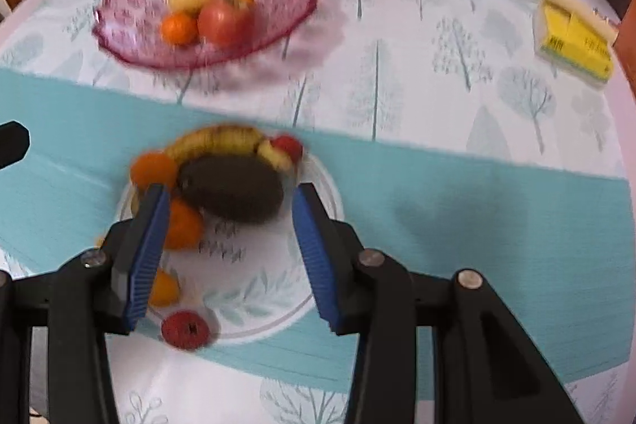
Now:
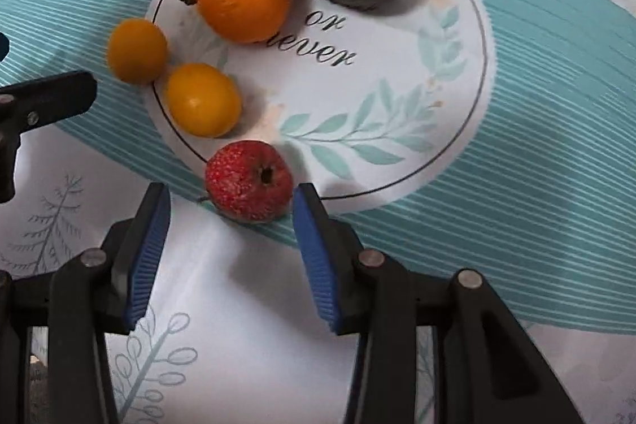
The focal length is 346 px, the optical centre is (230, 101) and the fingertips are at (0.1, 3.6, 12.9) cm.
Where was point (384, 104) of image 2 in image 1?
[263, 282]
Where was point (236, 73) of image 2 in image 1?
[174, 266]
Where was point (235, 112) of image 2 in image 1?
[175, 290]
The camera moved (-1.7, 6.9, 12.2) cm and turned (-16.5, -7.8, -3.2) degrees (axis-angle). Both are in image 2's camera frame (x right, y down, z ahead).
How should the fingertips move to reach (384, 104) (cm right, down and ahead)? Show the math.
Match in image 1: (263, 282)
Lens distortion: too large to triangulate
Depth by eye ≈ 15.1 cm
Right of the camera ≈ 7.2 cm
Down from the camera ≈ 0.2 cm
Offset = (right, down, depth) - fingertips = (7.2, 0.2, 15.1) - (0.1, 3.6, 12.9) = (7.1, -3.4, 2.2) cm
Between the fingers? no
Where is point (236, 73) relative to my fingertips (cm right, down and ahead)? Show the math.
Match in image 1: (174, 266)
Lens distortion: too large to triangulate
Depth by eye ≈ 17.6 cm
Right of the camera = (x - centre x) * depth / focal length = (236 - 230) * 17.6 / 346 = 0.3 cm
Down from the camera = (y - centre y) * depth / focal length = (73 - 101) * 17.6 / 346 = -1.4 cm
Offset = (right, down, depth) - fingertips = (0.3, -1.4, 17.6) - (0.1, 3.6, 12.9) = (0.2, -5.0, 4.7) cm
Between the fingers? no
